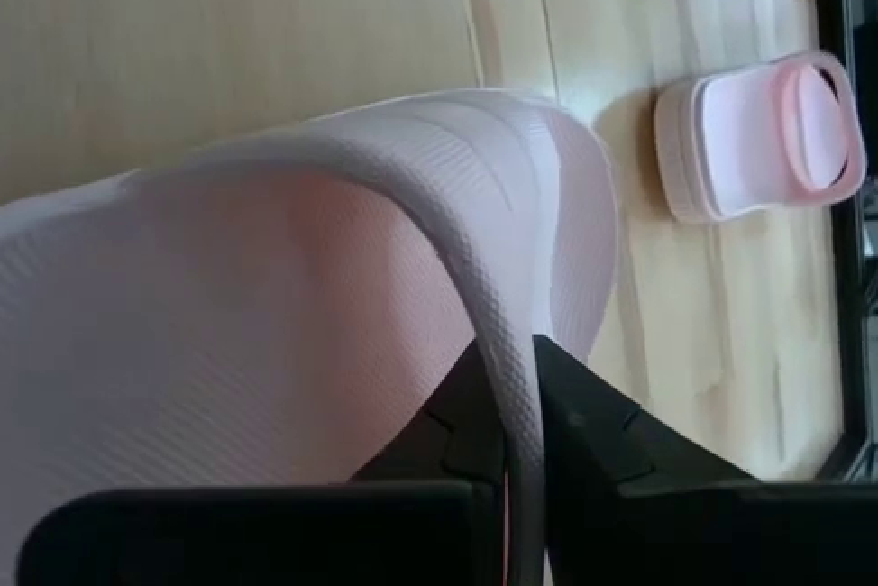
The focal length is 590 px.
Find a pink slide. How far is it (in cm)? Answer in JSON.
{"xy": [758, 128], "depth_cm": 35.8}
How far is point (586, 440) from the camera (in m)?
0.068
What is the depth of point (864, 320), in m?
0.520
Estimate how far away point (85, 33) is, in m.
0.139
